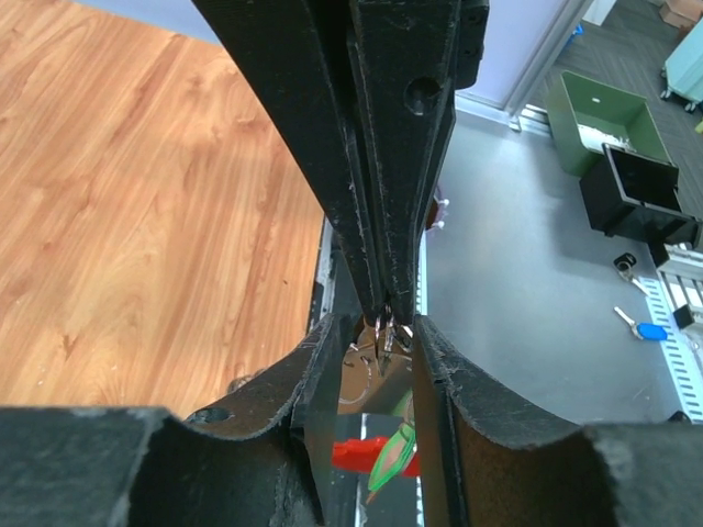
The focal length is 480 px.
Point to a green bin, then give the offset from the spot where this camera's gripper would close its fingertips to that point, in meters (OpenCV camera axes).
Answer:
(598, 111), offset (0.462, -0.309, 0.726)

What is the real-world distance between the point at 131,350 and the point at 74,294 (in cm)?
7.9

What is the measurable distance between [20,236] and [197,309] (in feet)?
0.594

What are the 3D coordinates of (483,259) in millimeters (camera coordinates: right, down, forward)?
(174, -5, 612)

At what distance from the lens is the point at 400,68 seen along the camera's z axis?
0.099 m

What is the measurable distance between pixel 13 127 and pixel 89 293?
236mm

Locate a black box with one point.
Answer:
(636, 192)

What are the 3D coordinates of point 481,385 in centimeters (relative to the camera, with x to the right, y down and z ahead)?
(2.5, 2.3, 8.8)

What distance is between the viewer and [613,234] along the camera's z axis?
70.1 cm

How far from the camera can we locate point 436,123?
111 mm

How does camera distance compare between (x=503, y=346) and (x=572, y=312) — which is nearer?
(x=503, y=346)

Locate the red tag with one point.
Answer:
[357, 452]

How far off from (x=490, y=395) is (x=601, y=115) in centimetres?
97.1

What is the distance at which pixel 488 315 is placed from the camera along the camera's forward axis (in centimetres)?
56.2

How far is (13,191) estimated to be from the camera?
0.498 meters

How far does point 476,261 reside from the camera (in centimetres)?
60.7

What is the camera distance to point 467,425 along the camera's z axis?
0.066 m

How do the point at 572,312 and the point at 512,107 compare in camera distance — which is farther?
the point at 512,107

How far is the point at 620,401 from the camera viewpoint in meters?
0.539

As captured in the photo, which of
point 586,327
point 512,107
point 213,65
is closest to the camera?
point 586,327
